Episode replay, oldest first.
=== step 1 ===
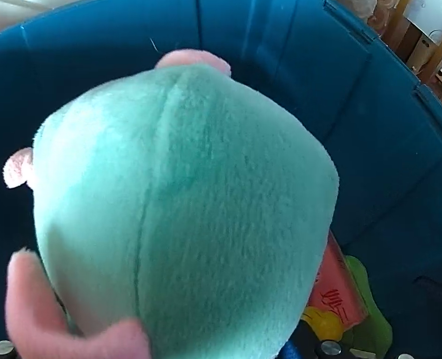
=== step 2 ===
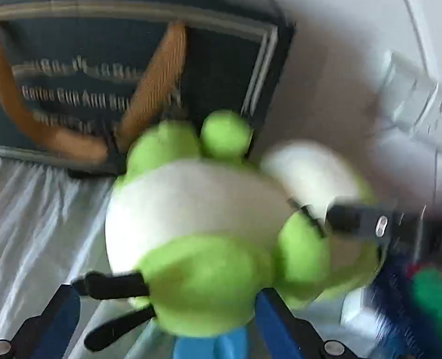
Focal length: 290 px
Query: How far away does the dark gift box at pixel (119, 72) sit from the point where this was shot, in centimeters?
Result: 18.3
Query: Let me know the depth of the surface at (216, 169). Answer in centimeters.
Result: 16.7
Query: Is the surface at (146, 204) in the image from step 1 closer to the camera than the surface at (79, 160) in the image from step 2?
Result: Yes
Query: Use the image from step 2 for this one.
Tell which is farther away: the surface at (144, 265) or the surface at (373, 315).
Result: surface at (373, 315)
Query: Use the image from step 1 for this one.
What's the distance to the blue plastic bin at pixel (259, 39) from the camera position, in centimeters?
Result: 31.4
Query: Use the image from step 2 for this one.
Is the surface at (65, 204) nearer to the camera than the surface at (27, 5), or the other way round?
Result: surface at (27, 5)
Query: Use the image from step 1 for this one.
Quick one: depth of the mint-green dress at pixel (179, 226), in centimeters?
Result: 6.9
